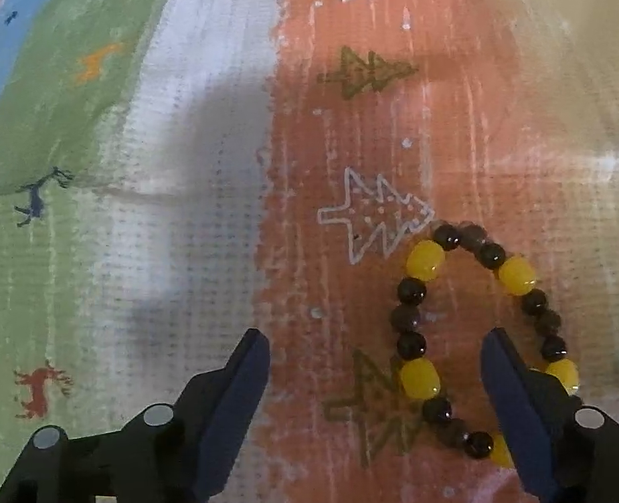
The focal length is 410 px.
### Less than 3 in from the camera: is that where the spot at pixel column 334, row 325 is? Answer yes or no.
No.

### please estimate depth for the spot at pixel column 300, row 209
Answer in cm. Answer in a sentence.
The spot at pixel column 300, row 209 has a depth from the camera of 14.8 cm.

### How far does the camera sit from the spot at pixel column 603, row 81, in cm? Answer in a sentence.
The spot at pixel column 603, row 81 appears at a camera distance of 14.7 cm.

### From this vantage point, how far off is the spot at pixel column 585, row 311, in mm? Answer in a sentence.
The spot at pixel column 585, row 311 lies at roughly 126 mm from the camera.

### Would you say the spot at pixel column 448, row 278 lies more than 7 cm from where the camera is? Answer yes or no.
Yes.

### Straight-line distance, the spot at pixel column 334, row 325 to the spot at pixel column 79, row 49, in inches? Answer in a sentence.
The spot at pixel column 334, row 325 and the spot at pixel column 79, row 49 are 8.1 in apart.

